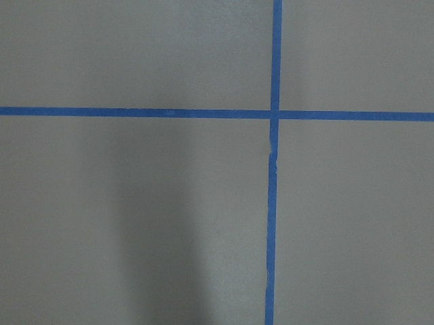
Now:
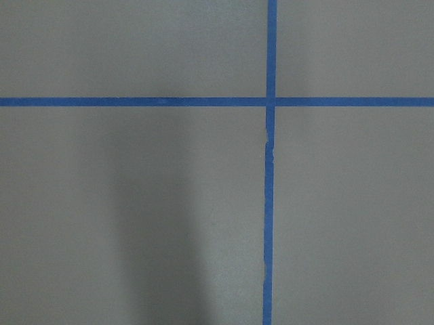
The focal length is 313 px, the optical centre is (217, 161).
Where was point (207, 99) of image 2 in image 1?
[213, 111]
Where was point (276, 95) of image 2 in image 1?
[280, 108]
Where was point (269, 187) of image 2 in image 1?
[272, 196]
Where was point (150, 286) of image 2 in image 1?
[155, 292]
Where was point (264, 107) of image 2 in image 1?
[268, 120]
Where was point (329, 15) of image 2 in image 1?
[331, 33]
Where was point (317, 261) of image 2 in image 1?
[318, 268]
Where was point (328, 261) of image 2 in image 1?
[328, 269]
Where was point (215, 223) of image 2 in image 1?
[219, 231]
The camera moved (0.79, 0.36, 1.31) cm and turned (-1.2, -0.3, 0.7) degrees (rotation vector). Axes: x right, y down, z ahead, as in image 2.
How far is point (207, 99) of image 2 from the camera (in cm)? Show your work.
Same point in image 1: (213, 111)
Lens distortion: small
Corrected for the turn = (213, 111) rotated by (1.2, 0.3, -0.7) degrees = (214, 104)
Parallax in x = 214 - 207 = 7 px, too small to triangulate
Estimated depth ≈ 35.0 cm
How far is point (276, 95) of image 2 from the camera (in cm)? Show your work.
Same point in image 1: (280, 108)
Lens distortion: small
Corrected for the turn = (280, 108) rotated by (1.2, 0.3, -0.7) degrees = (281, 100)
Parallax in x = 281 - 276 = 5 px, too small to triangulate
Estimated depth ≈ 34.9 cm
